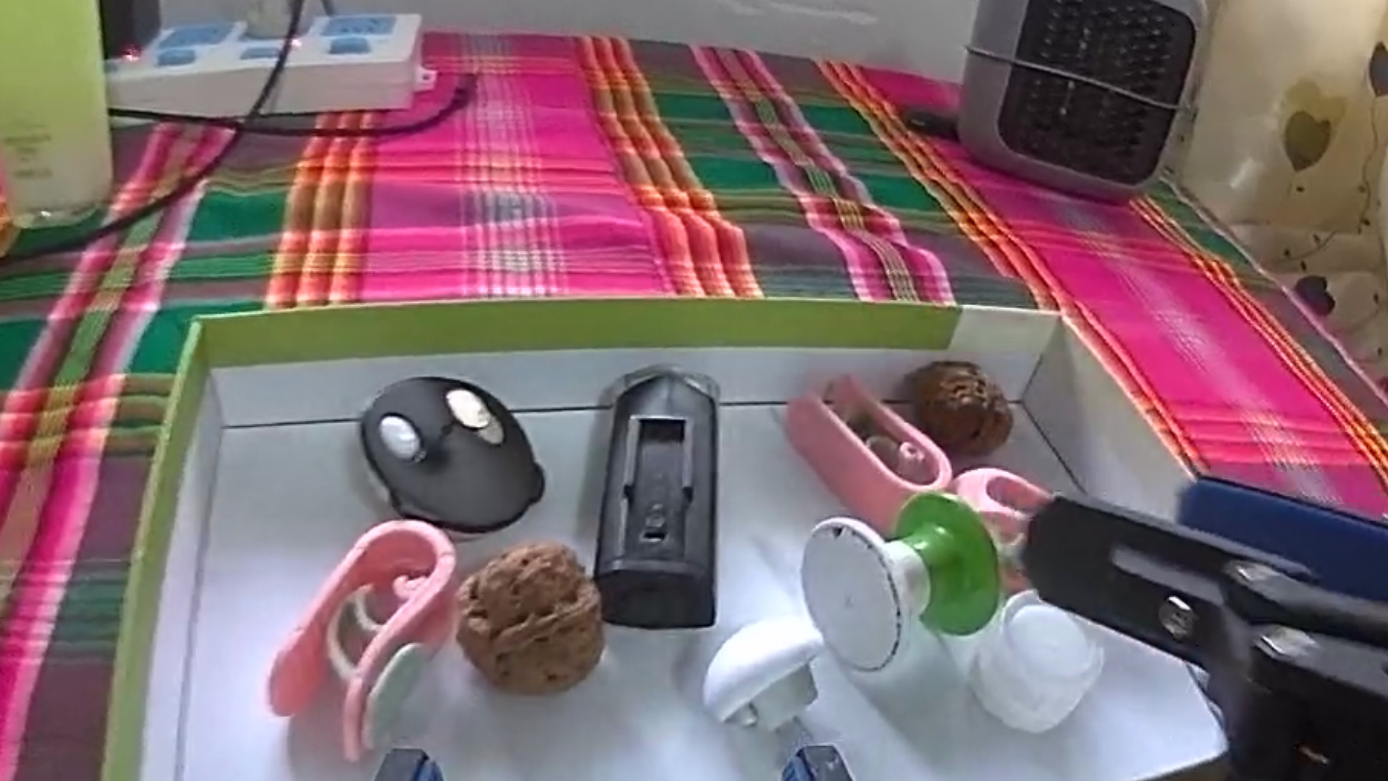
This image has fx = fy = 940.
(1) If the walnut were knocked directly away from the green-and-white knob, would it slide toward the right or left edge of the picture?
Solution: left
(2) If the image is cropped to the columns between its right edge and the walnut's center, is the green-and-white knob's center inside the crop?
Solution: yes
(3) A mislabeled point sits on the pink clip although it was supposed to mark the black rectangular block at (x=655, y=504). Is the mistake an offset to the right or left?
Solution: left
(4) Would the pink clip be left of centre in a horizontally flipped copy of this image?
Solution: no
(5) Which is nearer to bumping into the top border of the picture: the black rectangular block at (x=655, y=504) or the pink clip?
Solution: the black rectangular block
